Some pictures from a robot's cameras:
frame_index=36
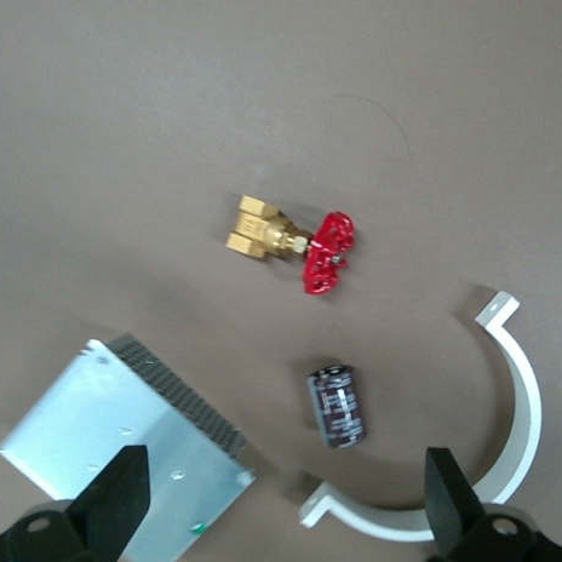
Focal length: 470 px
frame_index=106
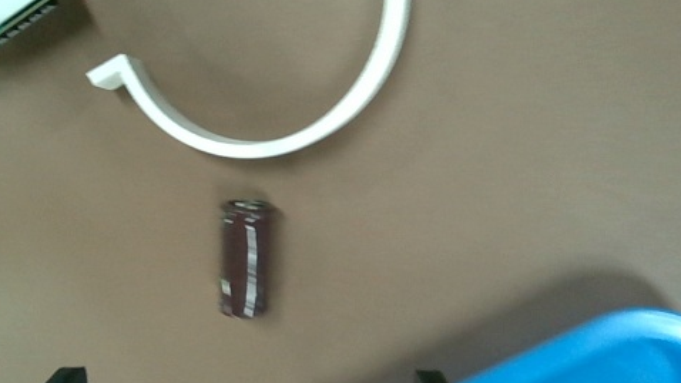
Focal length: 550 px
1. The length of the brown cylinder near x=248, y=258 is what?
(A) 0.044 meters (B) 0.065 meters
B
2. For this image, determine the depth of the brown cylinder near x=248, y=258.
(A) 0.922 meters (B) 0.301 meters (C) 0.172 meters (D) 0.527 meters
B
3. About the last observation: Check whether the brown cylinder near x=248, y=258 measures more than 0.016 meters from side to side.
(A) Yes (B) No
A
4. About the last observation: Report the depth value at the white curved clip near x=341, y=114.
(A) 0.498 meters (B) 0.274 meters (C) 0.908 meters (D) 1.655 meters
B
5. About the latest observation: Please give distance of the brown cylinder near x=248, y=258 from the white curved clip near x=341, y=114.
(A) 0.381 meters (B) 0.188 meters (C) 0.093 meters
C
